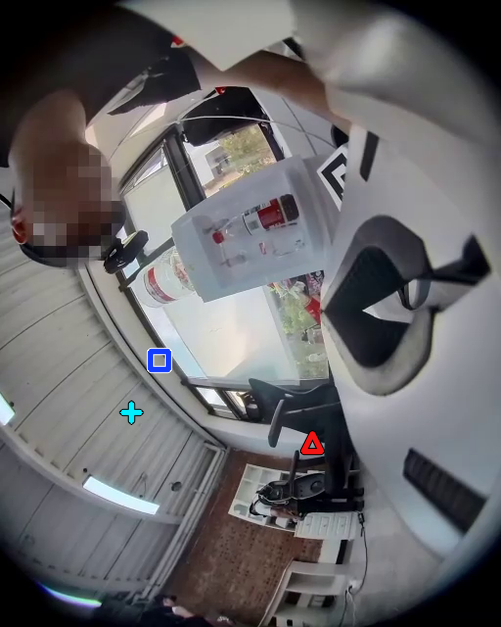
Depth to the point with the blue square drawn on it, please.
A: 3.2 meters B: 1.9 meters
B
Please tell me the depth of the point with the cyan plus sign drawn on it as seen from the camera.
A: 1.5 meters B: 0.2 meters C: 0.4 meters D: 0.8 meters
A
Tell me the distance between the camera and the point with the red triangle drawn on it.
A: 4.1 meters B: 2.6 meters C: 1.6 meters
C
